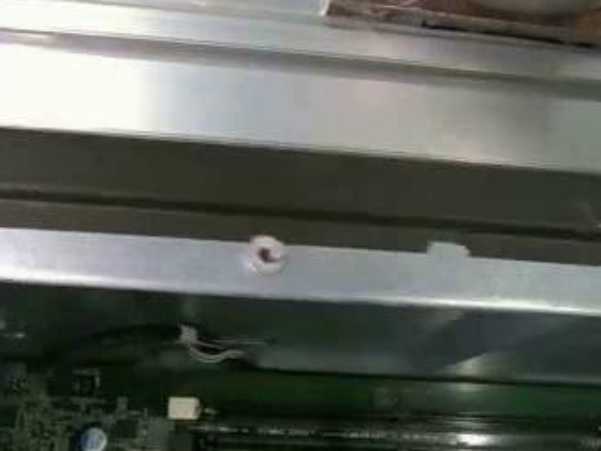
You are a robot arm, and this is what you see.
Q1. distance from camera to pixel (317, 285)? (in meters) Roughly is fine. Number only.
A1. 0.09

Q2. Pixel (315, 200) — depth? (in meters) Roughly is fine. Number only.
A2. 0.09

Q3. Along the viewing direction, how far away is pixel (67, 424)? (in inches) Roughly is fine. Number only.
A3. 9

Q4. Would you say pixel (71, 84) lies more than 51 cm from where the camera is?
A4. No

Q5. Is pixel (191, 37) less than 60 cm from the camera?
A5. Yes

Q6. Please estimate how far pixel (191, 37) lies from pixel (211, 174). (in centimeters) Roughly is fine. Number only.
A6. 21

